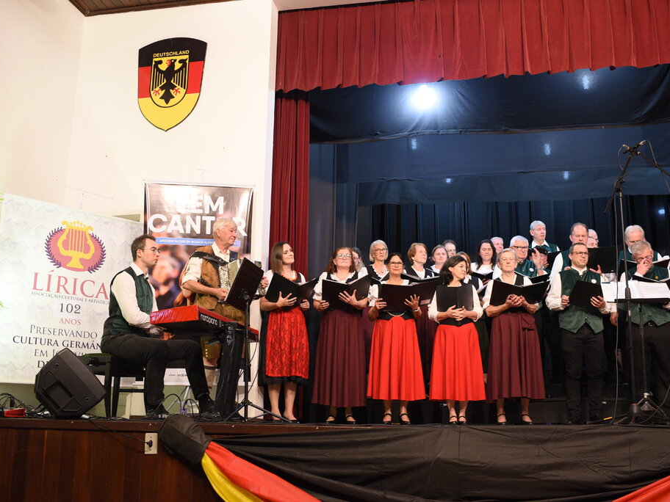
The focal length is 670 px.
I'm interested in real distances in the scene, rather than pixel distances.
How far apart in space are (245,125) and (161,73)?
3.52 ft

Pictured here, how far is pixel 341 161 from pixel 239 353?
12.7 ft

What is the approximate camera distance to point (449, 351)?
482cm

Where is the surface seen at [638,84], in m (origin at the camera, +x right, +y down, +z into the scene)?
(2.82, -1.55, 6.22)

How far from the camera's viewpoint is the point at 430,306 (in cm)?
501

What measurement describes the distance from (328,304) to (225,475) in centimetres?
184

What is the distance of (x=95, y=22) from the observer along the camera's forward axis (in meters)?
6.98

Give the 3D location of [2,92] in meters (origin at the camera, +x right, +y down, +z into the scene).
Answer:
(-2.88, -1.38, 5.83)

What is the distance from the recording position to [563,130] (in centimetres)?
654

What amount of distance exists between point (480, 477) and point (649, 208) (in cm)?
591

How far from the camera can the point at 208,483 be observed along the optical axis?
12.1ft

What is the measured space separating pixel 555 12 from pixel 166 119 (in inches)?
150

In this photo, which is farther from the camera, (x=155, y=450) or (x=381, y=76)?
(x=381, y=76)

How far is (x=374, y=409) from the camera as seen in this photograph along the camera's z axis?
6.06m

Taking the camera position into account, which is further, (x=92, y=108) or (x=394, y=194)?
(x=394, y=194)

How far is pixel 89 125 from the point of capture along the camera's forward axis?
22.0ft

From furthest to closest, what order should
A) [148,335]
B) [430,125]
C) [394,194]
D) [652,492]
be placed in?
[394,194] > [430,125] > [148,335] > [652,492]

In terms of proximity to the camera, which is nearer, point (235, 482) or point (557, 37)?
point (235, 482)

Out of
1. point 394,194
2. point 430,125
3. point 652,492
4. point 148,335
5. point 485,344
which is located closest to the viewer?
point 652,492

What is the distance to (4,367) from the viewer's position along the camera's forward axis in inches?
205

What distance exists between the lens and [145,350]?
13.8 ft

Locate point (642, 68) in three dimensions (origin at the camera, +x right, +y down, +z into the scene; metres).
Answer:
(2.86, -1.70, 6.20)

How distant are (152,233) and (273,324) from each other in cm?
149
